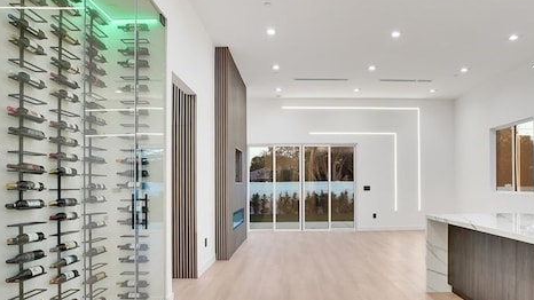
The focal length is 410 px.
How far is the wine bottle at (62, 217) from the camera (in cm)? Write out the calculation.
Edges: (49, 217), (78, 215)
Real span ≈ 18.7 cm
Span in pixels = √((78 - 49)² + (217 - 215)²) = 29 px
Distance = focal length × real span / span in pixels = 410 × 18.7 / 29 = 264.4 cm
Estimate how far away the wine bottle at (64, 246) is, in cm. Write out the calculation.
Edges: (49, 250), (78, 243)
Real span ≈ 19.0 cm
Span in pixels = √((78 - 49)² + (250 - 243)²) = 30 px
Distance = focal length × real span / span in pixels = 410 × 19.0 / 30 = 259.7 cm
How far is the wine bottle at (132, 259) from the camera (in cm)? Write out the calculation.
Edges: (118, 259), (148, 259)
Real span ≈ 23.9 cm
Span in pixels = 148 - 118 = 30 px
Distance = focal length × real span / span in pixels = 410 × 23.9 / 30 = 326.6 cm
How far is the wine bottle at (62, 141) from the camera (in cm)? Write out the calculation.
Edges: (49, 139), (79, 143)
Real span ≈ 19.9 cm
Span in pixels = √((79 - 49)² + (143 - 139)²) = 30 px
Distance = focal length × real span / span in pixels = 410 × 19.9 / 30 = 272.0 cm
